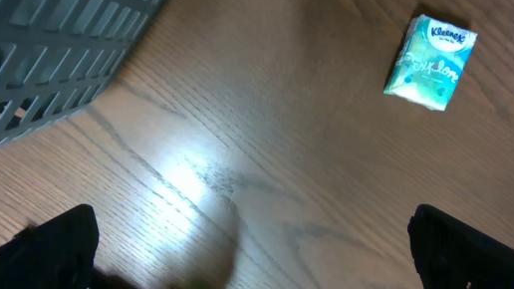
**How far should you strafe to line up with the teal tissue pack?
a) 6.4 in left b) 6.4 in right**
b

**depth from camera for the teal tissue pack
a) 11.1 in b) 33.7 in c) 19.3 in d) 58.8 in**
a

